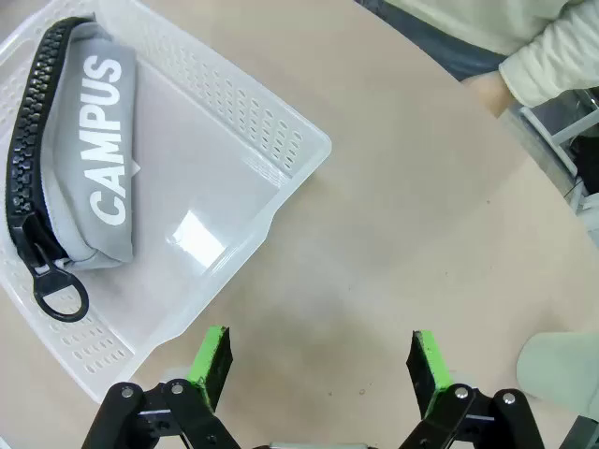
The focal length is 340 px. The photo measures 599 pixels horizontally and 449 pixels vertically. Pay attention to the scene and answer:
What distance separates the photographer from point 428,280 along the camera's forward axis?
0.271m

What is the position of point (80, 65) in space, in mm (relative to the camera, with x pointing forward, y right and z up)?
(210, -180, 137)

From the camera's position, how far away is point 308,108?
28.1cm

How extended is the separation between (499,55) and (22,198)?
1.672 feet

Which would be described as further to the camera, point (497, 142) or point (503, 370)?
point (497, 142)

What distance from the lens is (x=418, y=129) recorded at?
0.292 m

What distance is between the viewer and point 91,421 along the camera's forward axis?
0.217 metres

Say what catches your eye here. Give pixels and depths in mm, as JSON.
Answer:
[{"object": "cream sleeve", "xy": [552, 65], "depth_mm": 278}, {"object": "pouch", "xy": [106, 154], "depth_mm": 217}]

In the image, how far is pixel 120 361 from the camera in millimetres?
207

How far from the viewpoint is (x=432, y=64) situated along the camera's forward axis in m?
0.309

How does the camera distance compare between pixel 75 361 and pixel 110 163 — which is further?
pixel 110 163

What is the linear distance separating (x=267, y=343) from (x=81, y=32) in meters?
0.302

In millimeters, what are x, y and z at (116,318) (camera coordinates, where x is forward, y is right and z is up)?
(234, -145, -68)

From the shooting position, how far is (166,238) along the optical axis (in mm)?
248

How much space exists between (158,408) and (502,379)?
12.28 inches

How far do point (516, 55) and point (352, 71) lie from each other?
0.235 m

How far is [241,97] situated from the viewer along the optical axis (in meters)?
0.214

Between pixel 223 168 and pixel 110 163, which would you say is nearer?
pixel 110 163
